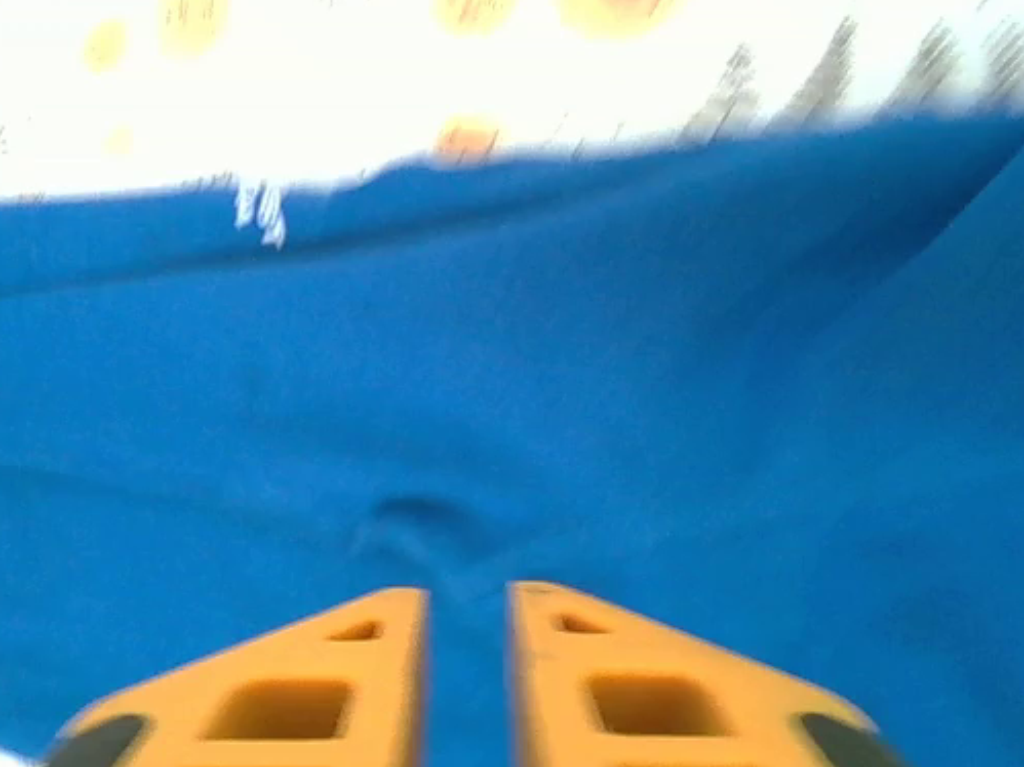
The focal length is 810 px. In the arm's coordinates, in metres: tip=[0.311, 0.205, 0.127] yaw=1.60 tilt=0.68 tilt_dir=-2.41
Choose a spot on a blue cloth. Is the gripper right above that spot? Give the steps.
Blue cloth: pixel (774, 394)
Spot straight below the gripper: (669, 502)
Offset right in the picture ≈ 0.023 m
Offset up in the picture ≈ 0.024 m
Picture right, in the arm's axes = (cos(yaw), sin(yaw)) = (cos(1.60), sin(1.60)) = (-0.029, 1.000)
Picture up, in the arm's axes = (-sin(yaw), cos(yaw)) = (-1.000, -0.029)
Move = offset right · picture right + offset up · picture up = 0.023 · (-0.029, 1.000) + 0.024 · (-1.000, -0.029) = (-0.025, 0.022) m
Goal = tip + move = (0.311, 0.205) + (-0.025, 0.022) = (0.286, 0.227) m
Distance to move = √((-0.025)² + 0.022²) = 0.033 m
Lined up (within 0.02 m)? 0.033 ≥ 0.02, so no
